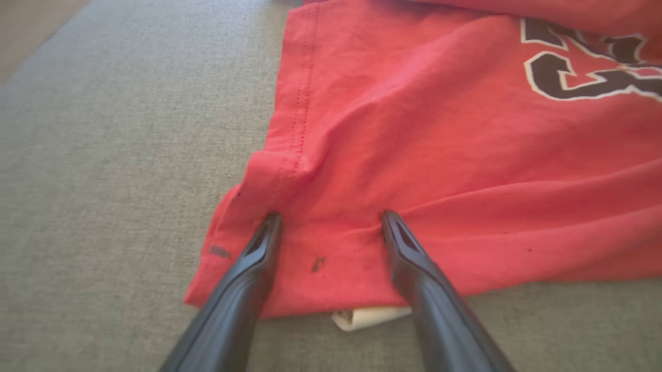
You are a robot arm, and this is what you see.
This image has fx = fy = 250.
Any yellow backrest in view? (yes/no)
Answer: no
